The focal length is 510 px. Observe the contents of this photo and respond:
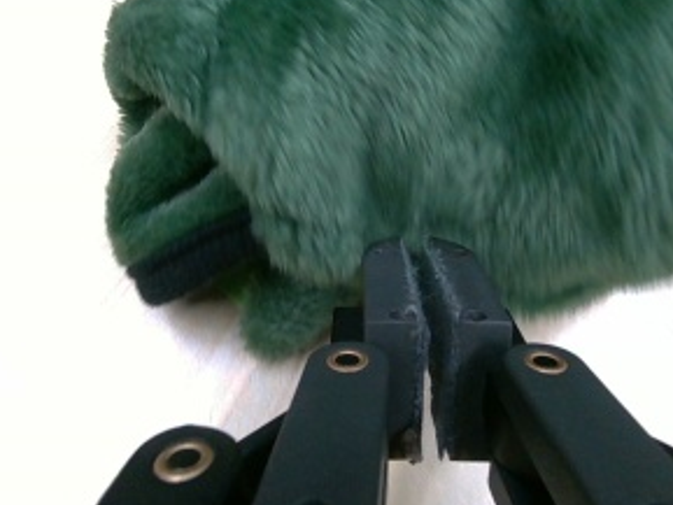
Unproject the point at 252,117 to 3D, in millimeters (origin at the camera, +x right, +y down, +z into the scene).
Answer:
(-14, -22, 84)

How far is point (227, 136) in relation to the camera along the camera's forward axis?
8.4 centimetres

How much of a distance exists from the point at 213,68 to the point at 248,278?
41 mm

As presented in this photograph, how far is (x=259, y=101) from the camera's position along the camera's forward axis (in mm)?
84

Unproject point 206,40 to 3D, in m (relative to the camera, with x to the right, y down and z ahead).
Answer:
(-0.021, -0.035, 0.085)

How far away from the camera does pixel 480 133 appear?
86 mm

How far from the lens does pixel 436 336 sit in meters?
0.084

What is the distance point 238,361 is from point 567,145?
79 millimetres

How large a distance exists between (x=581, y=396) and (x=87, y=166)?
134mm

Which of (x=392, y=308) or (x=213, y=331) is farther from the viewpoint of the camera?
(x=213, y=331)

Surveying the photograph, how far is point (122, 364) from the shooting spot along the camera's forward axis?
4.79 inches

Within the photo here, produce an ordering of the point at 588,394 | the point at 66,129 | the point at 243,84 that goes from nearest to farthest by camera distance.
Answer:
the point at 588,394, the point at 243,84, the point at 66,129

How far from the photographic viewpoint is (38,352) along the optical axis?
0.123m

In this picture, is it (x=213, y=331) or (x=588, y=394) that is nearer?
(x=588, y=394)

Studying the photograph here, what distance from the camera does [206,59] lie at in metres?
0.085

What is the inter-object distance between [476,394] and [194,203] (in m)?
0.058

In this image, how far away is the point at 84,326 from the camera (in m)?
0.125

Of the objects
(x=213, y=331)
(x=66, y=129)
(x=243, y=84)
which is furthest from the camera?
(x=66, y=129)

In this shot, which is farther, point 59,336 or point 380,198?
point 59,336

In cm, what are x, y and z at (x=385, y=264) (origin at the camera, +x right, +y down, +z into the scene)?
(0.9, 0.2, 9.0)

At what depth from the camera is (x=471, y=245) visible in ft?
0.306

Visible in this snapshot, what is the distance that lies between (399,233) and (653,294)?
0.264 ft

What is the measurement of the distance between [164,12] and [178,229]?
0.118ft
